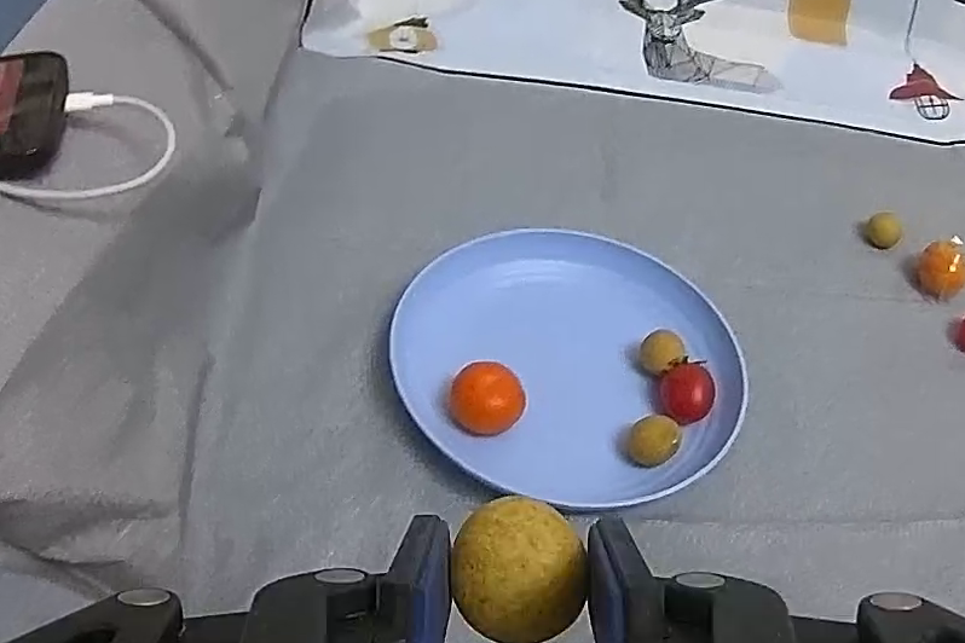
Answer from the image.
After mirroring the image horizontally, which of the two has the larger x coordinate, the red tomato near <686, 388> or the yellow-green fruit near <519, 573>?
the yellow-green fruit
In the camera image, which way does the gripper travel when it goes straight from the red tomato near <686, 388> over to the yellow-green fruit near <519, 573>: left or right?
left
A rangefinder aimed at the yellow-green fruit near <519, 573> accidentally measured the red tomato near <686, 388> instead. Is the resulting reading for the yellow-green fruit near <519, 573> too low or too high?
too high
